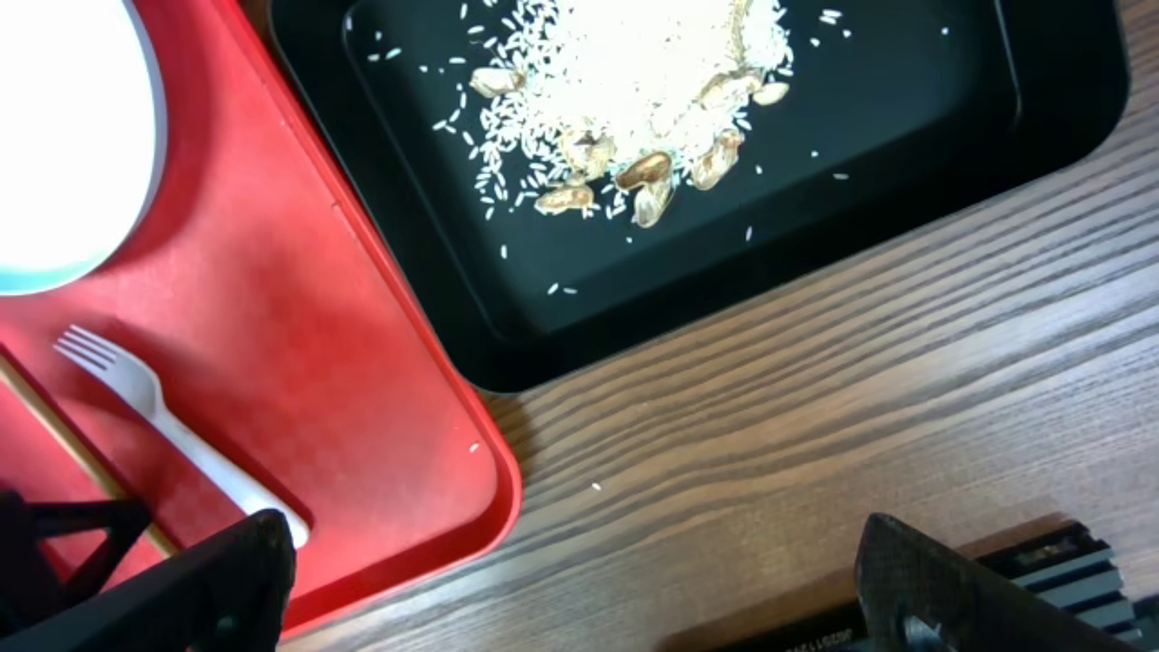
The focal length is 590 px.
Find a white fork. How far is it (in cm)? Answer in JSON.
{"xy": [102, 359], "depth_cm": 29.9}
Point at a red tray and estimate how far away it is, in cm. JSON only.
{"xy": [250, 292], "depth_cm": 28.9}
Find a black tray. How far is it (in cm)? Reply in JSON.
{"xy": [938, 115], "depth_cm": 24.5}
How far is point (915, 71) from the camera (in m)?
0.240
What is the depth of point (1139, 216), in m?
0.253
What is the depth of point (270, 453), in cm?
31.5
